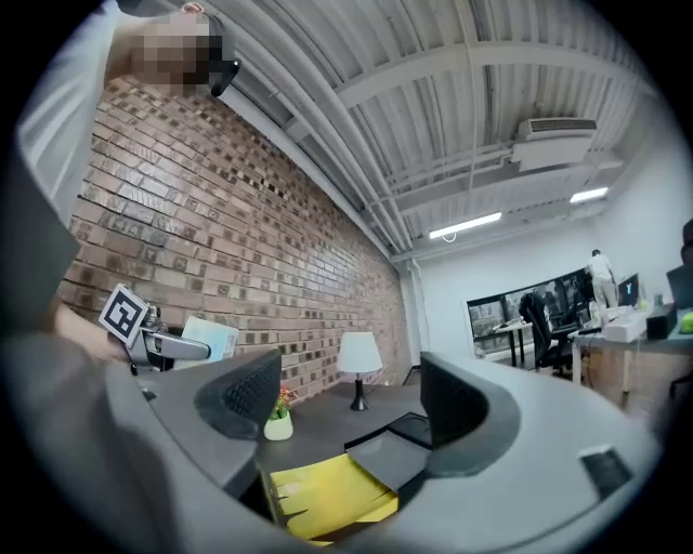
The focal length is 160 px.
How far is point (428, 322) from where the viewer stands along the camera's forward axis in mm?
3338

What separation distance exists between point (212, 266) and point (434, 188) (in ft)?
8.629

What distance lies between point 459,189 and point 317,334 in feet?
8.183

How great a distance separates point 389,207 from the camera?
7.046 feet

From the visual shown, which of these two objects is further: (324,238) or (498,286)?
(498,286)

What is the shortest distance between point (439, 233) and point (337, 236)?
1.734 m

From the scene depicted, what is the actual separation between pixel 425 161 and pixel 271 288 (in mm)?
2295

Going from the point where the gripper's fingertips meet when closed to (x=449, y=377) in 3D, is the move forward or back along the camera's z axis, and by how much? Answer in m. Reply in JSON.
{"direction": "back", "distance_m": 0.045}

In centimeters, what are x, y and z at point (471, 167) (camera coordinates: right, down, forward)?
(141.3, -121.8, 140.1)

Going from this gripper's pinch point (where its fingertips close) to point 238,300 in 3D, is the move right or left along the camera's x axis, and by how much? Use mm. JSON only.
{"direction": "left", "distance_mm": 444}

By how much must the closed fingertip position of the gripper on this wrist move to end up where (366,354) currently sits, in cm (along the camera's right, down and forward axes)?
(8.8, 30.4, 56.5)

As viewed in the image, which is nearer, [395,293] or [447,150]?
[447,150]

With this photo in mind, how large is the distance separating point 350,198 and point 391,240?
1.043 metres

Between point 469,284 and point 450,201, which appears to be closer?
point 450,201

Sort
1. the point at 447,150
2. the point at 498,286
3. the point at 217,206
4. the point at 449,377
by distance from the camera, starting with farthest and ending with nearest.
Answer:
1. the point at 498,286
2. the point at 447,150
3. the point at 217,206
4. the point at 449,377

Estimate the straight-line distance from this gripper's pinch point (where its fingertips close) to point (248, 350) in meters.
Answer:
0.671

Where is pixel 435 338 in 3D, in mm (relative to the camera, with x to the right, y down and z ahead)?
(1967, 1455, 3257)

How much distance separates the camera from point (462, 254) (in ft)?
10.695

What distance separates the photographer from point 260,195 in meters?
0.798

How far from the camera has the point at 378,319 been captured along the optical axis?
199.9 cm

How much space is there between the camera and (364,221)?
2462 millimetres

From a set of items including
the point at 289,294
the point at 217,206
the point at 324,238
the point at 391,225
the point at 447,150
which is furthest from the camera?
the point at 391,225

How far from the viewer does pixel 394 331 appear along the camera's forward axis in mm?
2554

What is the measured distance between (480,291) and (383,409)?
3603 mm

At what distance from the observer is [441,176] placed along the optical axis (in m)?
1.923

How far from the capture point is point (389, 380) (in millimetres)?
1905

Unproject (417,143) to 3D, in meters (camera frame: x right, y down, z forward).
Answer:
(0.815, -1.532, 1.531)
